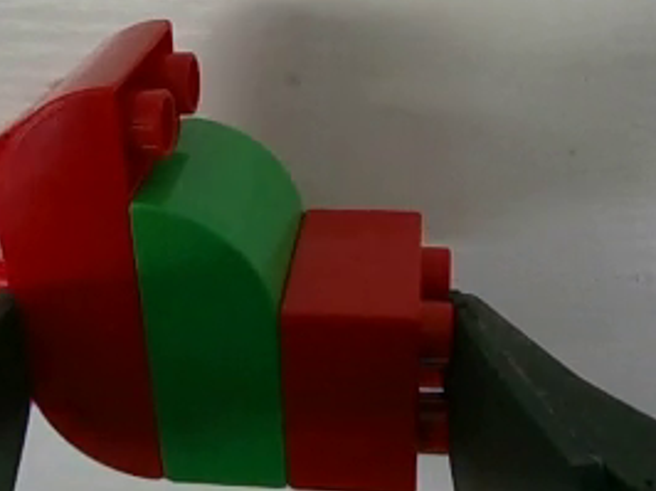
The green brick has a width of 0.7 inches.
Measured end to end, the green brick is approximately 2.1 inches.
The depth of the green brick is 5.1 inches.
